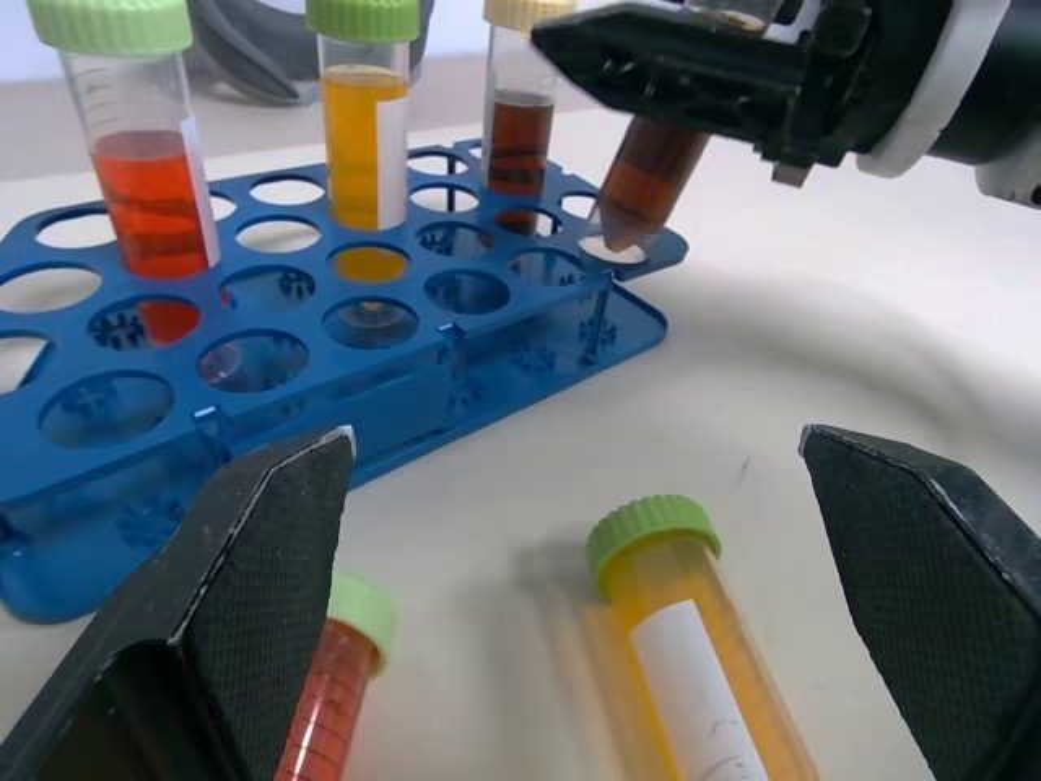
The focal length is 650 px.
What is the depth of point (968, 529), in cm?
6.6
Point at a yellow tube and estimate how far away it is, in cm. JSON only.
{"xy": [721, 715], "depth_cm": 12.6}
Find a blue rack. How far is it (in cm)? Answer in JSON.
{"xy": [496, 318], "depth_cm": 19.7}
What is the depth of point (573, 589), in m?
0.17
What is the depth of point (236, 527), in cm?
6.5
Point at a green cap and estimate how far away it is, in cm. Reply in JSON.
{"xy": [127, 28], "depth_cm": 15.3}
